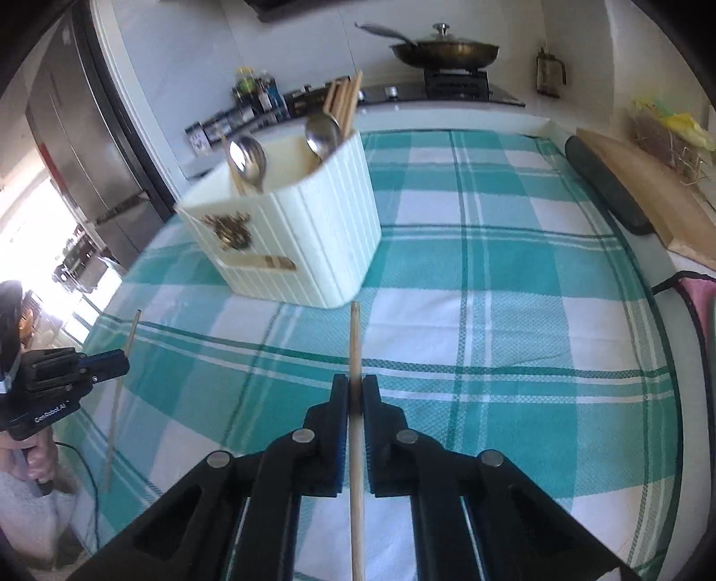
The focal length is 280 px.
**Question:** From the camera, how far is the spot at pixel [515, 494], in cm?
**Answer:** around 4.8 centimeters

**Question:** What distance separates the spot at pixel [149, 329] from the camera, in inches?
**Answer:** around 11.9 inches

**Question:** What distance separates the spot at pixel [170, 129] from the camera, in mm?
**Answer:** around 591 millimeters

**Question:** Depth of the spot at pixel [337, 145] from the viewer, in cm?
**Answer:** around 20.9 centimeters

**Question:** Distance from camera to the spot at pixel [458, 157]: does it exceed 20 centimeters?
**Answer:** yes

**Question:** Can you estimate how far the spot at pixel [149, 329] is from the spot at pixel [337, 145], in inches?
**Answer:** around 13.0 inches

